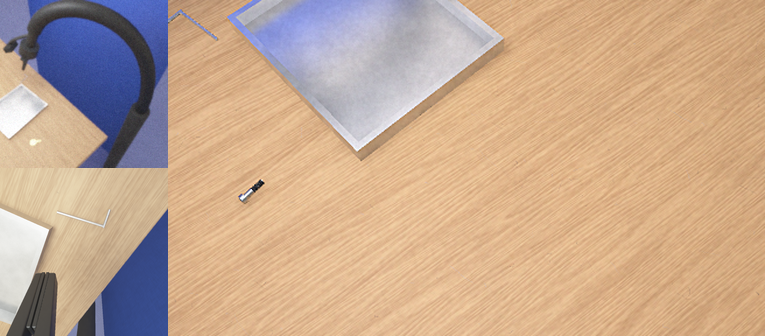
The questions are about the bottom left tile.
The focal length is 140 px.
With 4.3 cm more along my pointing direction, would I still be short of the hex key? (Y/N) Y
Checking alignment with the hex key: does the arm go left or right? right
